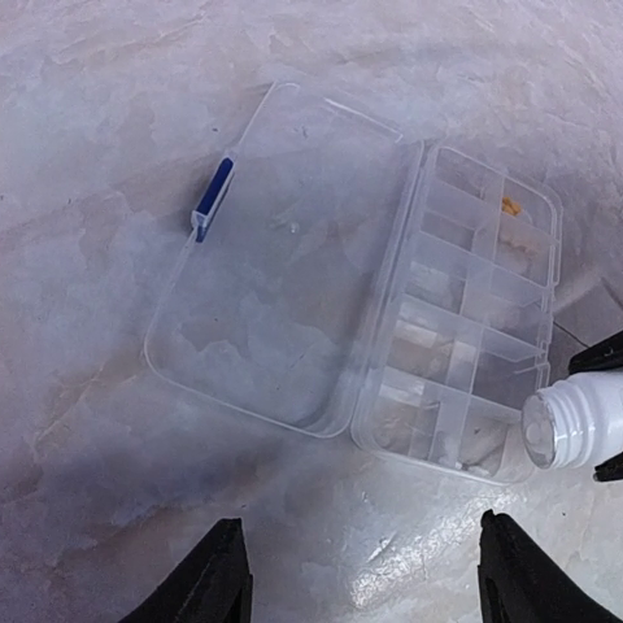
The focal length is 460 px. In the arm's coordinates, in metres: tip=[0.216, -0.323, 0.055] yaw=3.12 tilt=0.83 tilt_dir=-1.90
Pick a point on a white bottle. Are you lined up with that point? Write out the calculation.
White bottle: at (580, 421)
Where the gripper would land if lowered straight down: (315, 515)
Offset right in the image: about 0.070 m
Offset up in the image: about 0.026 m
Image right, in the arm's axes = (cos(yaw), sin(yaw)) = (cos(3.12), sin(3.12)) = (-1.000, 0.022)
Image up, in the arm's axes = (-sin(yaw), cos(yaw)) = (-0.022, -1.000)
Move = offset right * image right + offset up * image up = 0.070 * (-1.000, 0.022) + 0.026 * (-0.022, -1.000) = (-0.071, -0.024) m
New position = tip + move = (0.216, -0.323) + (-0.071, -0.024) = (0.145, -0.347) m
Distance to move = sqrt((-0.071)^2 + (-0.024)^2) = 0.075 m
Lined up (within 0.02 m)? 0.075 >= 0.02, so no
